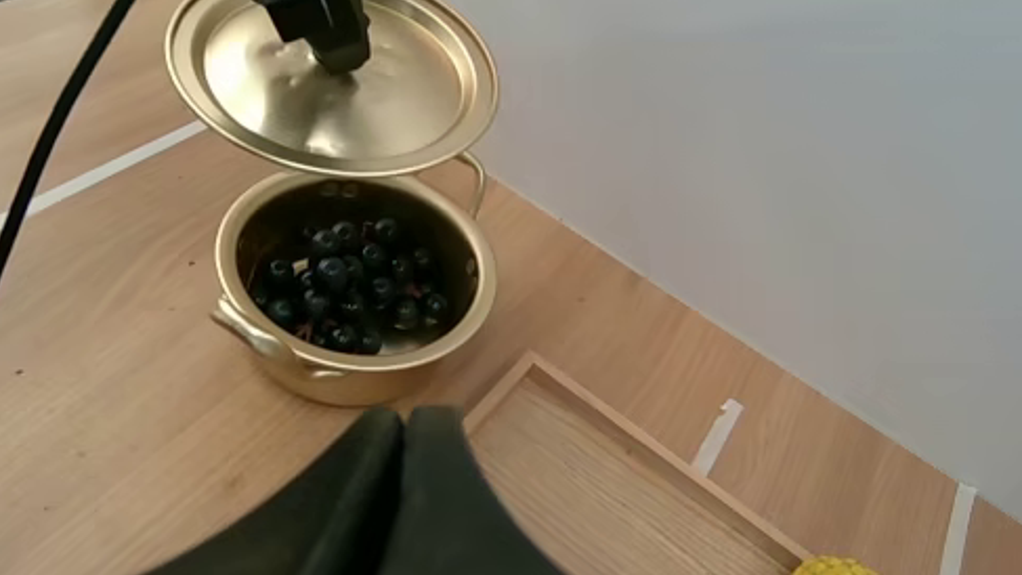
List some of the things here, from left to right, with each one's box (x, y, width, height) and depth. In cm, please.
gold pot: [214, 153, 283, 254]; 51.1 cm
dark blueberry: [267, 258, 29, 34]; 49.4 cm
dark blueberry: [269, 298, 29, 31]; 48.2 cm
dark blueberry: [311, 229, 29, 27]; 49.4 cm
dark blueberry: [315, 256, 33, 38]; 48.2 cm
dark blueberry: [329, 325, 30, 28]; 48.4 cm
dark blueberry: [361, 241, 29, 32]; 51.4 cm
dark blueberry: [371, 277, 26, 29]; 51.1 cm
dark blueberry: [390, 256, 23, 29]; 52.5 cm
dark blueberry: [392, 298, 28, 34]; 52.3 cm
dark blueberry: [422, 292, 27, 33]; 53.0 cm

